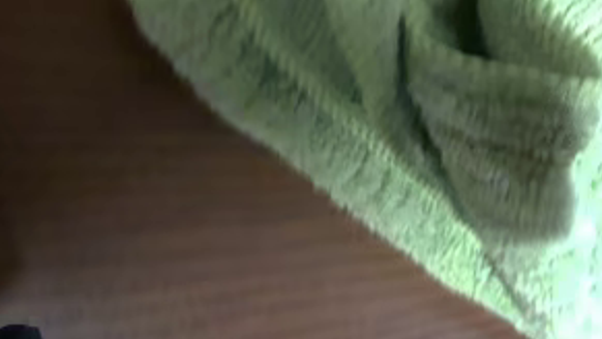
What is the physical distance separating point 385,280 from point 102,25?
0.284 feet

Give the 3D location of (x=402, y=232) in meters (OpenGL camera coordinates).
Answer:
(0.023, -0.014, -0.151)

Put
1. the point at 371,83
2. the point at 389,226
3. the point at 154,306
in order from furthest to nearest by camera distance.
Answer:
the point at 389,226 > the point at 154,306 > the point at 371,83

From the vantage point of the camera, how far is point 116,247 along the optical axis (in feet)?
0.41

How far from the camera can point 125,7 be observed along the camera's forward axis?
11.9cm

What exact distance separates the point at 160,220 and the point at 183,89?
25mm

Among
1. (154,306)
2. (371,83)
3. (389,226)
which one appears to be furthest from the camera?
(389,226)

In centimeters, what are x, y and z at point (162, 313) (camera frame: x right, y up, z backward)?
(-2.6, -2.7, -13.0)

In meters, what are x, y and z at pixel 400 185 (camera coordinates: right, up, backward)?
(0.022, -0.003, -0.144)

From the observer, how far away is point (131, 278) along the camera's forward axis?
12.6cm

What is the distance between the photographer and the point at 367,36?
4.04 inches

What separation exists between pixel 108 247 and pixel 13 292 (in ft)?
0.05

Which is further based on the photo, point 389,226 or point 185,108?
point 389,226

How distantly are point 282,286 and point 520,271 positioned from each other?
49 mm

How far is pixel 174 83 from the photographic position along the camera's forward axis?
0.13 meters

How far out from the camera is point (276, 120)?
0.13m

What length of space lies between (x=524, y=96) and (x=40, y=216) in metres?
0.08

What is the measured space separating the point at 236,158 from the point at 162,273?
26 millimetres

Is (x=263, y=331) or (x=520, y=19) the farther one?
(x=263, y=331)

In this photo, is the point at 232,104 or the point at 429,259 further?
the point at 429,259

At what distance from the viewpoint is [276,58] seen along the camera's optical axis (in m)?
0.12

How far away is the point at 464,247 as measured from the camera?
158mm

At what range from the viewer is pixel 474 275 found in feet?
0.54
